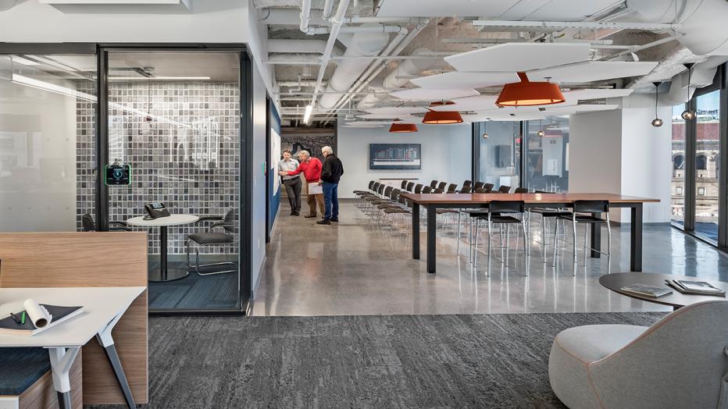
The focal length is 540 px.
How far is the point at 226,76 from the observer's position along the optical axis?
526 centimetres

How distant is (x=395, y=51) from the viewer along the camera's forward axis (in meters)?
7.70

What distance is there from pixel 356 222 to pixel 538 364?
9.23m

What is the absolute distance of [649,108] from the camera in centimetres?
1212

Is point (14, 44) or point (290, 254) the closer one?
point (14, 44)

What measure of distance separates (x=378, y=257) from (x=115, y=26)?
4.59m

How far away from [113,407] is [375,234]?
7728mm

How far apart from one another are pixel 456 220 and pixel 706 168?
5.36 metres

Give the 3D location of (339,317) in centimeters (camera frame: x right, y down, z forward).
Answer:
(-22, 101, 486)

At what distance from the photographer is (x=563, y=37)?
7.93 metres

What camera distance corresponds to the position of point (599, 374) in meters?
2.73

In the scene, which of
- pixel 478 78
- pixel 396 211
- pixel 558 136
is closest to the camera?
pixel 478 78

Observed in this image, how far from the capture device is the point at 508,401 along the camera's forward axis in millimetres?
3160

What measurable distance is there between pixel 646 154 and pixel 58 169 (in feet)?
38.4

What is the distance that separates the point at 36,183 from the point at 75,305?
3.10 metres

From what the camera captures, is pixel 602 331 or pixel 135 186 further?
pixel 135 186

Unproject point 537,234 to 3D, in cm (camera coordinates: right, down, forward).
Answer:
(340, 59, 1065)

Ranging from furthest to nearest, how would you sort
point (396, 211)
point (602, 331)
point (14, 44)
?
point (396, 211) > point (14, 44) > point (602, 331)

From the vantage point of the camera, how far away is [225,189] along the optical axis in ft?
17.8

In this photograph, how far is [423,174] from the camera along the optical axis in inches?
796

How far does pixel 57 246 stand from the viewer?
3.00 m

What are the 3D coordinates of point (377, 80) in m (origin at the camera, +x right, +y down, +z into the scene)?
(0.30, -2.74, 12.01)
